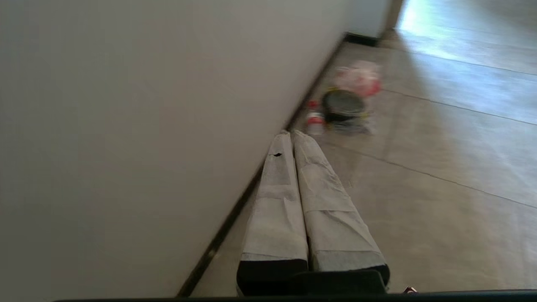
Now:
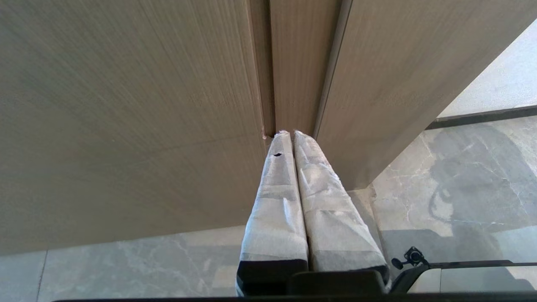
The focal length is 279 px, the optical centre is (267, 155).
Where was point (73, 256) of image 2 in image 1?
out of view
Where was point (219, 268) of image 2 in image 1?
out of view
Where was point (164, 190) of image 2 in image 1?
out of view
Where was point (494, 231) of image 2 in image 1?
out of view
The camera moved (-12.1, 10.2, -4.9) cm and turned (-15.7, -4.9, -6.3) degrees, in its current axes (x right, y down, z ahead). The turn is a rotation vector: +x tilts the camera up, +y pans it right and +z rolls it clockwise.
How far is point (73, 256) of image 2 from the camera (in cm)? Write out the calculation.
In image 1: out of view, so can't triangulate
Estimated depth ≈ 71.3 cm
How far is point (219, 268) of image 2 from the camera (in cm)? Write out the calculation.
In image 1: out of view, so can't triangulate
Estimated depth ≈ 67.1 cm
